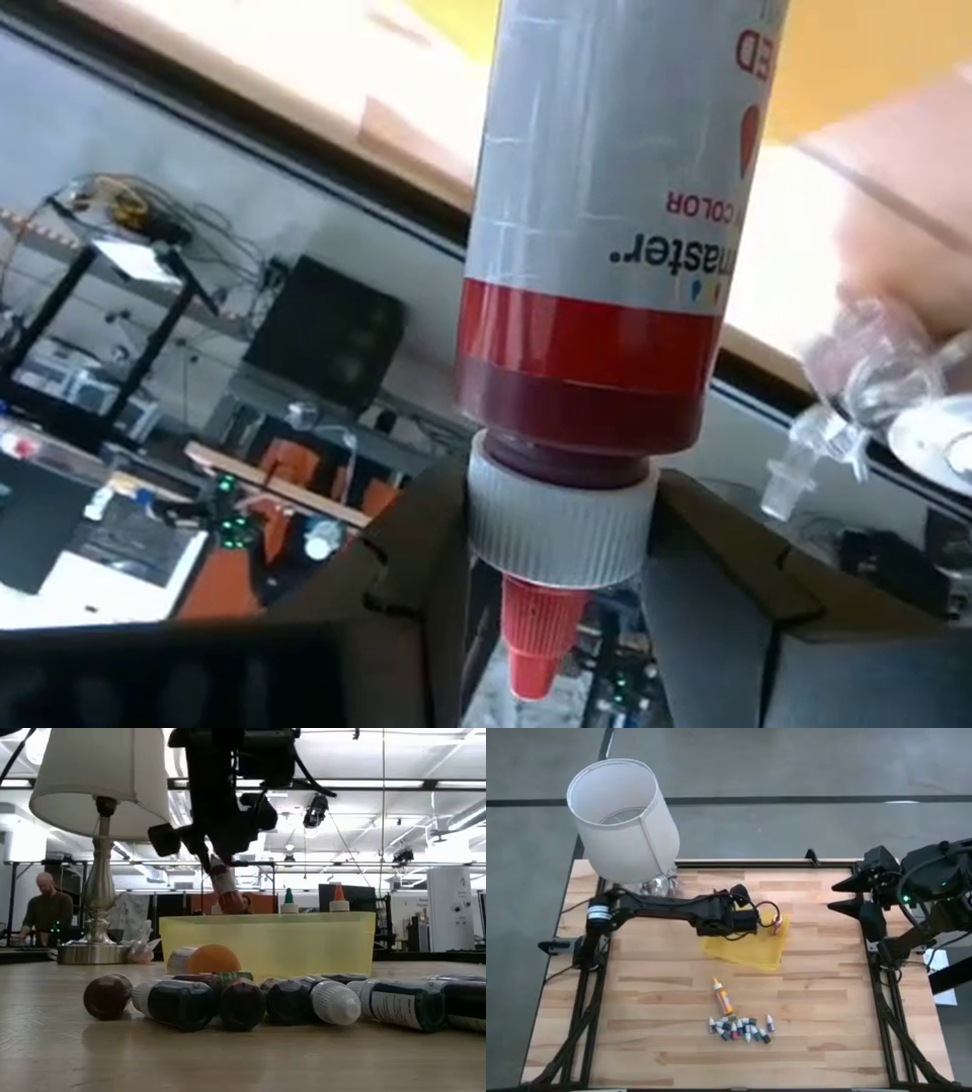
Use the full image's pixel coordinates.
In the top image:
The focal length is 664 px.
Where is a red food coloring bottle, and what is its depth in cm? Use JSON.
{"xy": [607, 224], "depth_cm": 7.1}
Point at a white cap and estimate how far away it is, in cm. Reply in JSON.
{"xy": [554, 519], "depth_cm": 8.3}
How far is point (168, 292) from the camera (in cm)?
317.7
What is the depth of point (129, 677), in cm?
3.5
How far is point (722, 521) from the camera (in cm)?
8.2
